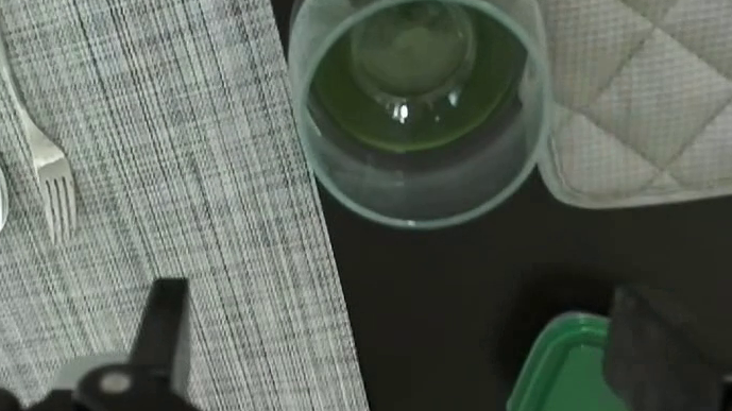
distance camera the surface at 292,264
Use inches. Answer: 18.2 inches
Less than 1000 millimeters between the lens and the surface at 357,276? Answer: Yes
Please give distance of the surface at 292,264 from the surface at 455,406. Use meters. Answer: 0.136 meters
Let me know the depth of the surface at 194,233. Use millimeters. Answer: 456 millimeters
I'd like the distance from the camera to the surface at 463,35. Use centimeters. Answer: 34.4 centimeters
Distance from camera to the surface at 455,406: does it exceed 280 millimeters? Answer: Yes
